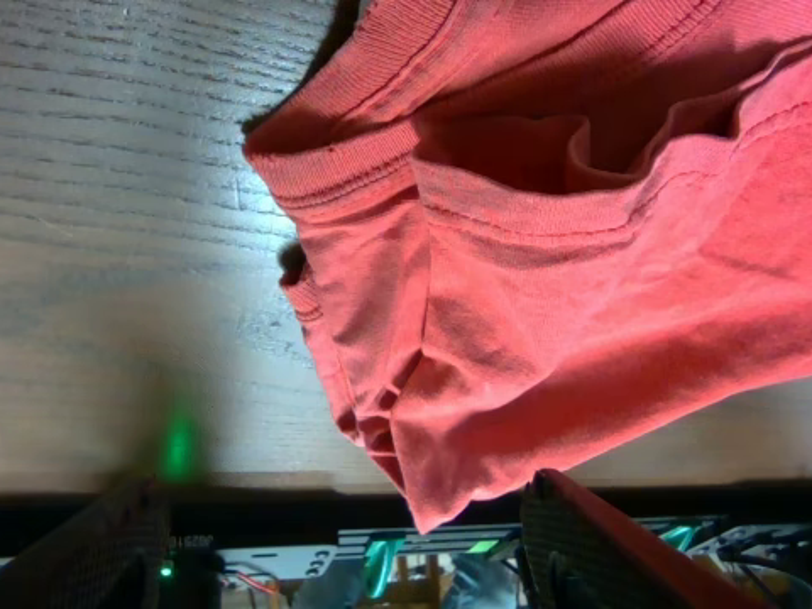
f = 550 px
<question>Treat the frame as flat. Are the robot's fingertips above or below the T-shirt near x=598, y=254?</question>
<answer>below</answer>
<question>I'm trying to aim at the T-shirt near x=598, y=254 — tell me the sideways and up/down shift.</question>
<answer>right by 6.5 cm; up by 2.2 cm</answer>
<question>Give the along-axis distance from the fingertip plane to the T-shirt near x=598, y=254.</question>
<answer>about 6.2 cm</answer>
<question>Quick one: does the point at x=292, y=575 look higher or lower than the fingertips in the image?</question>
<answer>lower</answer>
